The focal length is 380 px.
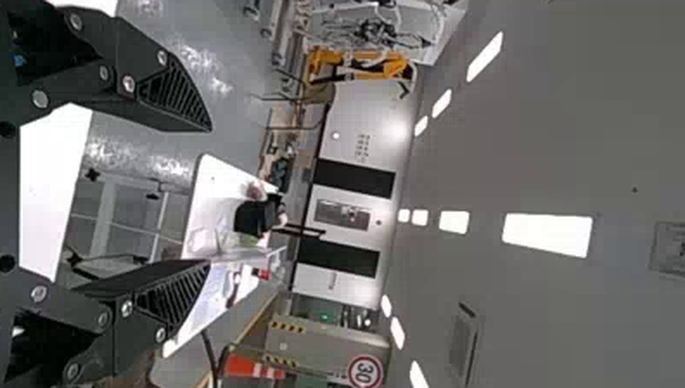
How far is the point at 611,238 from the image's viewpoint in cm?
224.2

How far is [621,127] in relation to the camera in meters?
2.345

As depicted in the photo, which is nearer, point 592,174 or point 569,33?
point 592,174

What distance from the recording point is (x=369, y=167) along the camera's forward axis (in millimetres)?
9422

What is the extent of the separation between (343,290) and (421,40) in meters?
6.812

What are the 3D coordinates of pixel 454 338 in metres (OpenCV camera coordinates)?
(1.292, 1.681, 4.352)

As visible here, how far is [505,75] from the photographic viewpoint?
4.358m

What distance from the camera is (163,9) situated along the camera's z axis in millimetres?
2057

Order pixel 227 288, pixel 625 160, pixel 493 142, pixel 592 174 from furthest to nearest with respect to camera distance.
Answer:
pixel 493 142 > pixel 592 174 > pixel 625 160 > pixel 227 288

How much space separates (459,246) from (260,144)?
2766mm

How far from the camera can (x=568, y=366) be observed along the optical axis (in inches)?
93.93

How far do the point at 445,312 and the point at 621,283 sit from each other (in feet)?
9.467

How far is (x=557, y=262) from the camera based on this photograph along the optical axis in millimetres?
2701

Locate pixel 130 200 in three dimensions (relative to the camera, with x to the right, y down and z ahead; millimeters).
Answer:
(-1184, 34, 2056)

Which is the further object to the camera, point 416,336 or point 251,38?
point 416,336

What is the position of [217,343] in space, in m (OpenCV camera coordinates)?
(-1.534, 1.832, 4.515)

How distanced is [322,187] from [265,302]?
11.186ft

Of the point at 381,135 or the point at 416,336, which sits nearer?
the point at 416,336

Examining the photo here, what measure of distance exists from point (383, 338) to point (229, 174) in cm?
752.5

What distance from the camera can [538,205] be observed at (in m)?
3.116

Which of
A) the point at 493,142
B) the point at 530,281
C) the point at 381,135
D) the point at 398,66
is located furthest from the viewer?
the point at 381,135

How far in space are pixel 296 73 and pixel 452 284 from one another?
3.537m

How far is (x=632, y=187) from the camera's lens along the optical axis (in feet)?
7.093
